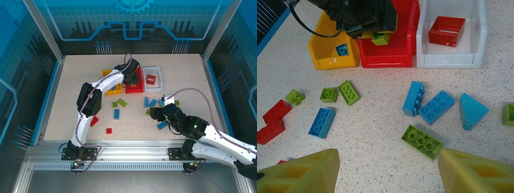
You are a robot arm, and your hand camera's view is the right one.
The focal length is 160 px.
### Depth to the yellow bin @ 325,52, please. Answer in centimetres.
roughly 45cm

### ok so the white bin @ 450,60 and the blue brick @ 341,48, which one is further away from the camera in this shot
the blue brick

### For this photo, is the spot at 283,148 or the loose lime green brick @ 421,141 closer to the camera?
the loose lime green brick @ 421,141

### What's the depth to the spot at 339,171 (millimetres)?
roughly 303mm

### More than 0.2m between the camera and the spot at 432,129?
yes

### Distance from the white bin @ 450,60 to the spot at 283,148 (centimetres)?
roughly 42cm

